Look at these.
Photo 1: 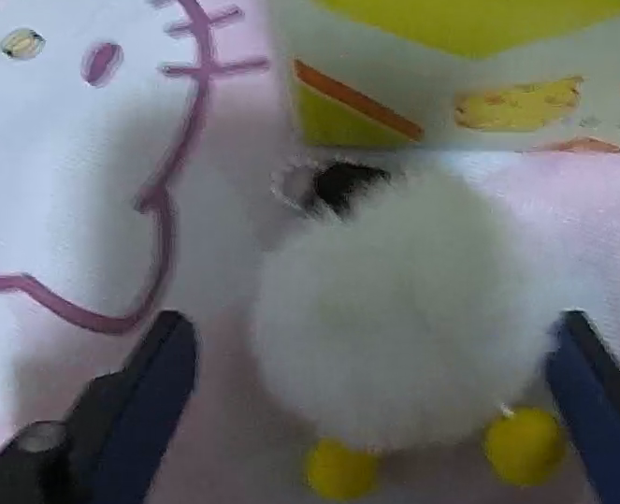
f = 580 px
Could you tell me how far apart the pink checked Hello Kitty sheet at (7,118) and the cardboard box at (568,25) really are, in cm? 16.2 centimeters
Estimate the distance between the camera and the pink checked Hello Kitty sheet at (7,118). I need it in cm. 16.4 centimeters
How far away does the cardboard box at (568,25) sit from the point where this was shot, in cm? 8.7 centimeters
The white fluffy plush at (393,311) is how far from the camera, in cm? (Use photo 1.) 9.6 centimeters
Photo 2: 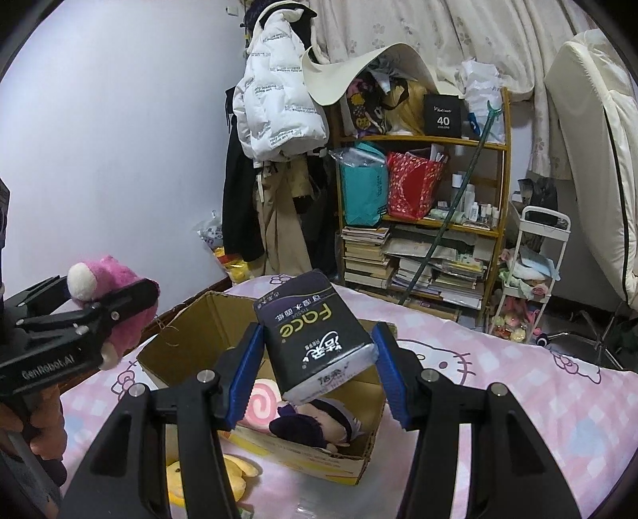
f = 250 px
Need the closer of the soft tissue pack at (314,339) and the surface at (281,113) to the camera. The soft tissue pack at (314,339)
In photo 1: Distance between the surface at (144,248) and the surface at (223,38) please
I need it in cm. 6.4 centimeters
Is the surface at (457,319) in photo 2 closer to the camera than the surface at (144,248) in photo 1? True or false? False
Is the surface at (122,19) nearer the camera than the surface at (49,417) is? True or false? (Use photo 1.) False
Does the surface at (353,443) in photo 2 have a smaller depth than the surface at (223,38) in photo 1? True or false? False
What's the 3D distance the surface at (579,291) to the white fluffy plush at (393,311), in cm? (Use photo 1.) 6.9 centimeters
